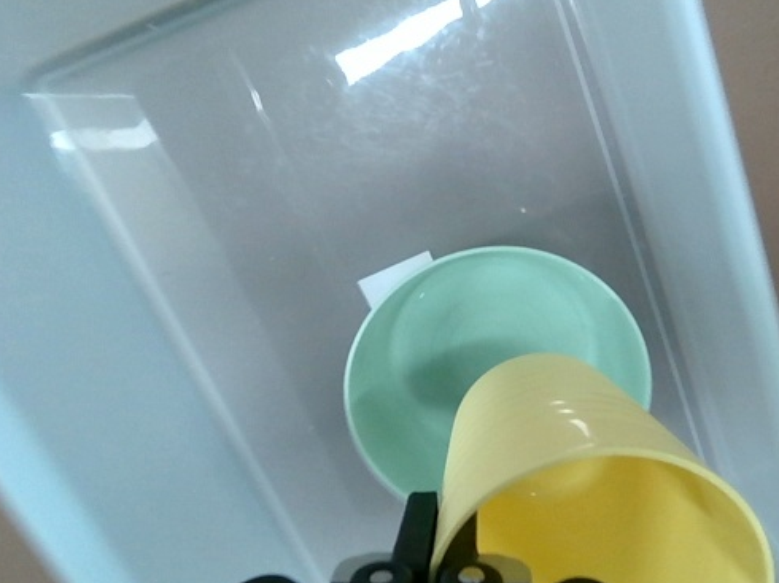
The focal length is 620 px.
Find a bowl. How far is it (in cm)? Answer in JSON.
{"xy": [476, 343], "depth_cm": 28.6}
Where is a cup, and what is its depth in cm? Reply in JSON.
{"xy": [601, 502], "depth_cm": 20.2}
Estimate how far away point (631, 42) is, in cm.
25.0
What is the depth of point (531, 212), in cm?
26.9
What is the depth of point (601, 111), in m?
0.257
